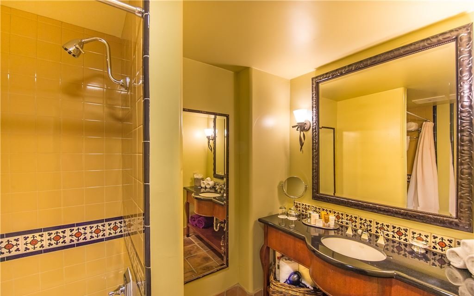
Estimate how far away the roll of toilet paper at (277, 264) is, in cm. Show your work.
Edge pixels: (278, 252), (278, 280)
Physical size ≈ 26.5 cm
Apparent size = 280 - 252 = 28 px
Focal length ≈ 180 px
Depth = focal length · physical size / apparent size = 180 · 26.5 / 28 = 170.4 cm
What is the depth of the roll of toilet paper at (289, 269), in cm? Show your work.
Edge pixels: (284, 256), (284, 282)
Physical size ≈ 23.5 cm
Apparent size = 282 - 256 = 26 px
Depth = focal length · physical size / apparent size = 180 · 23.5 / 26 = 162.7 cm
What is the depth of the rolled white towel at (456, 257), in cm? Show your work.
Edge pixels: (458, 246), (458, 268)
Physical size ≈ 11.8 cm
Apparent size = 268 - 246 = 22 px
Depth = focal length · physical size / apparent size = 180 · 11.8 / 22 = 96.5 cm
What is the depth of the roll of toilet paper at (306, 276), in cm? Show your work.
Edge pixels: (301, 264), (310, 286)
Physical size ≈ 20.4 cm
Apparent size = √((310 - 301)² + (286 - 264)²) = 24 px
Depth = focal length · physical size / apparent size = 180 · 20.4 / 24 = 153.0 cm
